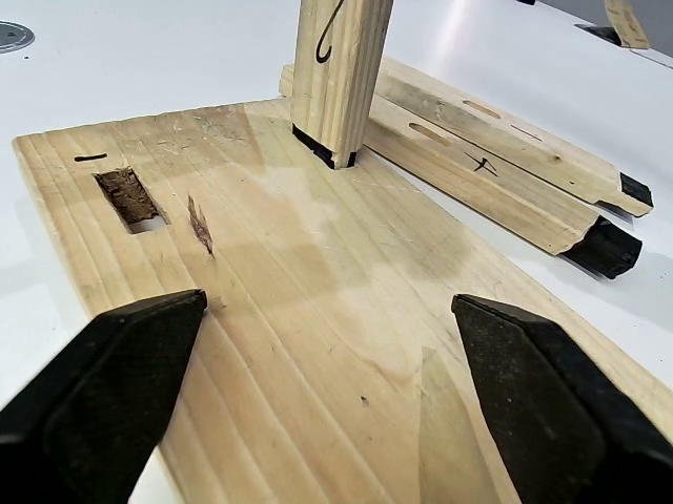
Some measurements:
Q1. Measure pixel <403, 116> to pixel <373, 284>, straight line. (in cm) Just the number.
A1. 14.3

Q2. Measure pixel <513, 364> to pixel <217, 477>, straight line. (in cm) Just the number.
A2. 7.2

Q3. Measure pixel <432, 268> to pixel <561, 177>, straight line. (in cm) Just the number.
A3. 14.1

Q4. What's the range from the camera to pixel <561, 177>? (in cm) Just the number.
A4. 20.5

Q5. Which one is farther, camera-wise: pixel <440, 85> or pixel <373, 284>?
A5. pixel <440, 85>

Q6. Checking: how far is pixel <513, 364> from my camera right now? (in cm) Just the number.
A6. 6.9

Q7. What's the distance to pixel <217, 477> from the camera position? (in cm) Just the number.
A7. 7.4

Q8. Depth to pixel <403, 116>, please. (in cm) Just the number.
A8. 20.8

